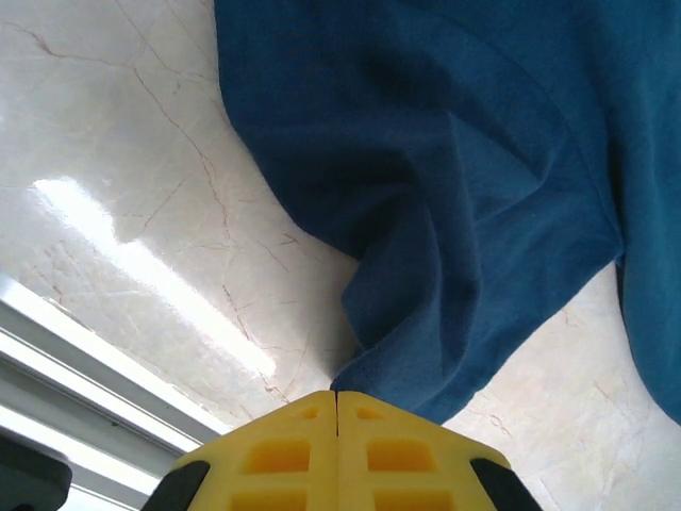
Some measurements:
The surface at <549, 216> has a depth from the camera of 17.3 centimetres.
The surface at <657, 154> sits 17.7 centimetres from the camera.
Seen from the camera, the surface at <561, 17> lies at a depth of 13.9 centimetres.
